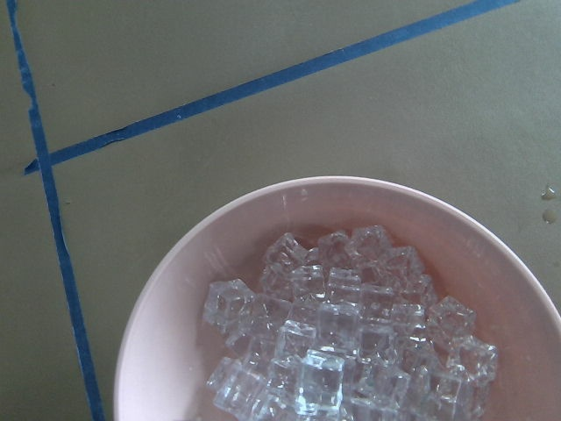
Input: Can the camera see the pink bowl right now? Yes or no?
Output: yes
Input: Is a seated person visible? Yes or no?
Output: no
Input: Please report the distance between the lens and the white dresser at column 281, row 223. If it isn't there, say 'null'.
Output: null
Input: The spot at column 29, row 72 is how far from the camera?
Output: about 32.7 cm
